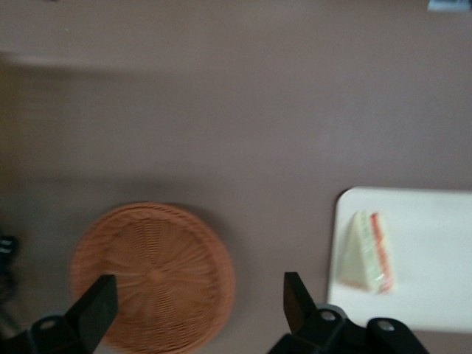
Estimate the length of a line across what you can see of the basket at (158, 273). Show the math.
Physical size ≈ 29.1 cm
Edges: (70, 278), (234, 278)
Apparent size = 234 − 70 = 164 px
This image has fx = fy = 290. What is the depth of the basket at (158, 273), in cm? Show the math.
Distance = focal length × physical size / apparent size = 290 × 29.1 / 164 = 51.5 cm
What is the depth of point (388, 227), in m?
0.534
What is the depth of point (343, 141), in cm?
52.2
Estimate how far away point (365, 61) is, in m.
0.507
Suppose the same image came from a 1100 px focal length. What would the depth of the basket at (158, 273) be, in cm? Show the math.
Distance = focal length × physical size / apparent size = 1100 × 29.1 / 164 = 195.2 cm
